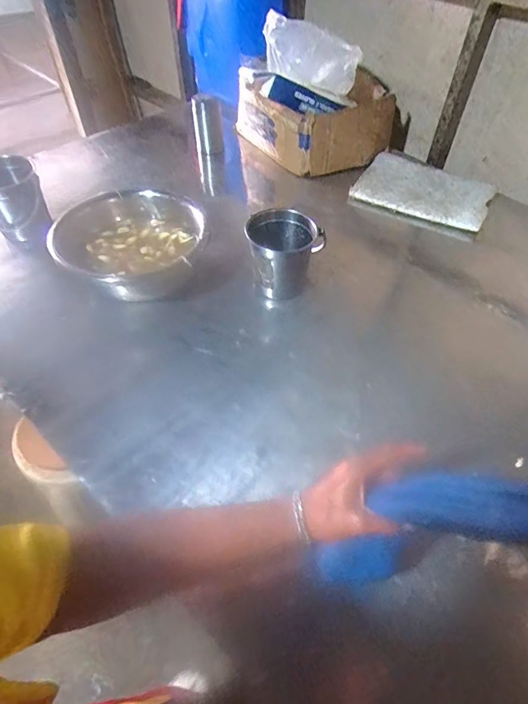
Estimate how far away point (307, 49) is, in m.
1.040
